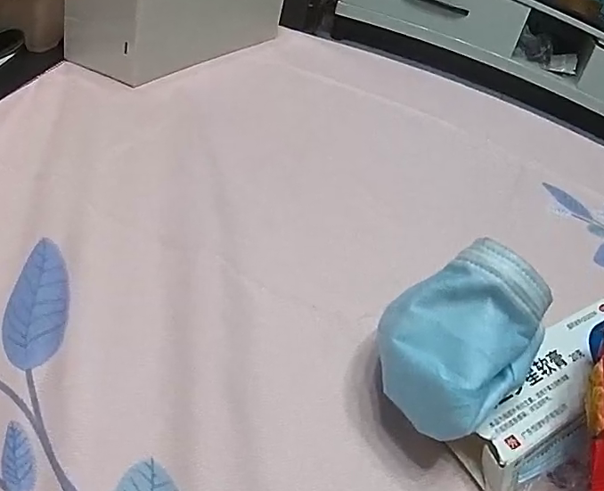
the spot at pixel <405, 302> depth from viewpoint: 7 inches
nearer the camera, the spot at pixel <471, 4> or the spot at pixel <408, 366>: the spot at pixel <408, 366>
deeper object, the spot at pixel <307, 447> vs the spot at pixel <382, 168>: the spot at pixel <382, 168>
viewer distance to the spot at pixel <265, 306>: 9 inches
the spot at pixel <301, 200> z-depth: 12 inches
the spot at pixel <265, 306> ↔ the spot at pixel <382, 168> distance: 6 inches
estimated 3D distance, the spot at pixel <301, 200> to the spot at pixel <471, 4>: 63 inches
